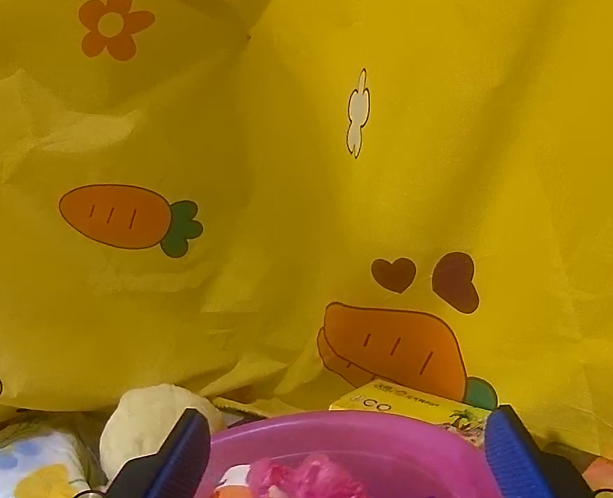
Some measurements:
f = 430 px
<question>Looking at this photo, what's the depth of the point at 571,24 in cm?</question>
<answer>18.7 centimeters</answer>
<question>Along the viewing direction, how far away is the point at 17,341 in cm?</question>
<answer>39.1 centimeters</answer>
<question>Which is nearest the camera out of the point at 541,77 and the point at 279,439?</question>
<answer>the point at 541,77</answer>
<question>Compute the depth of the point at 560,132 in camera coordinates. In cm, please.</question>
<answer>21.7 centimeters</answer>
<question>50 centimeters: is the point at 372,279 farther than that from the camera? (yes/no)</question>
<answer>no</answer>
